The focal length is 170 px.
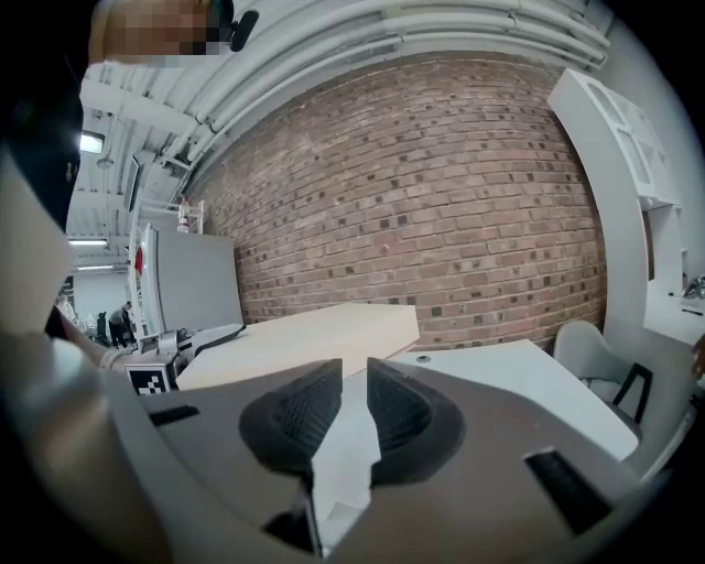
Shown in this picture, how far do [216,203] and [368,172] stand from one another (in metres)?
1.40

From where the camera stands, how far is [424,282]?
666 millimetres

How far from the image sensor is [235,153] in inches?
42.39

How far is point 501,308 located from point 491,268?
0.18 metres

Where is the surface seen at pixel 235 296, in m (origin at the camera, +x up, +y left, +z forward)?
(-0.112, 0.773, 0.968)

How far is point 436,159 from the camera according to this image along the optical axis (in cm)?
59.7

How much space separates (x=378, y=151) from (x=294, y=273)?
766 millimetres

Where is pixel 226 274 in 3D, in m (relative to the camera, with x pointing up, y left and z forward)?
(0.033, 0.812, 0.928)

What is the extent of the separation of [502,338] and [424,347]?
35.5cm

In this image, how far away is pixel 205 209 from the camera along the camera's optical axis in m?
1.27

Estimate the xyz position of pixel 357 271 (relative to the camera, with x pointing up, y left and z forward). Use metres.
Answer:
(0.039, -0.024, 0.766)

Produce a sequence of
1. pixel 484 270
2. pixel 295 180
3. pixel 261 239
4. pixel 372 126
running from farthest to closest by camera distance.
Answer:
pixel 261 239 > pixel 295 180 > pixel 372 126 > pixel 484 270

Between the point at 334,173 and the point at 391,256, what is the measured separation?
52.0cm

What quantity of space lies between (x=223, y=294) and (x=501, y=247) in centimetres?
148.2

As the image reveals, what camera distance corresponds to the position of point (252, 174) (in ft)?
3.24

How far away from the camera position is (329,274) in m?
0.82

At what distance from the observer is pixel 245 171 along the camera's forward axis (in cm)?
102.2

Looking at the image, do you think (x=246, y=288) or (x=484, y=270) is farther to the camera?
(x=246, y=288)

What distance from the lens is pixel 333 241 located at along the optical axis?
79.9cm

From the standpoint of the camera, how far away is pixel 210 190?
4.028 ft

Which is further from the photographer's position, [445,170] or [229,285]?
[229,285]

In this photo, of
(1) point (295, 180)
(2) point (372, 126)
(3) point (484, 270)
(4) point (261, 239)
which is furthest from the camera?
(4) point (261, 239)
